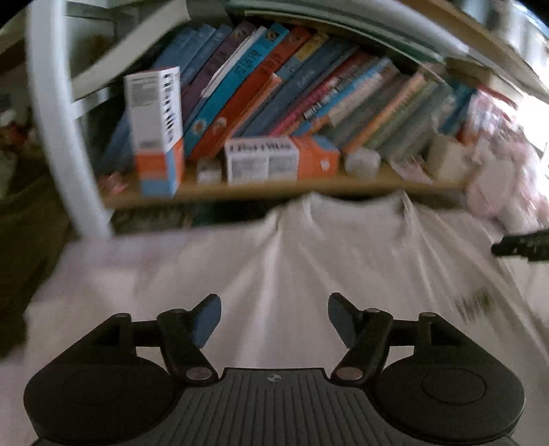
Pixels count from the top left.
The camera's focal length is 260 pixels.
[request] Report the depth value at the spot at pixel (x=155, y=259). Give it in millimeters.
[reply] Approximately 212 millimeters.
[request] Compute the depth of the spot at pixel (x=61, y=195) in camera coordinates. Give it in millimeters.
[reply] That's 226 millimeters.
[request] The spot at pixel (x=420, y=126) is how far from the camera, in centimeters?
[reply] Depth: 36.1 centimeters.
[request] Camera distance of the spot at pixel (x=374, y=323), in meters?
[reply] Around 0.087 meters.
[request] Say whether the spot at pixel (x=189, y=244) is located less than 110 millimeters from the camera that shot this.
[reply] Nope.
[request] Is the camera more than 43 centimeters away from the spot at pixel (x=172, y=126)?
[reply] Nope.
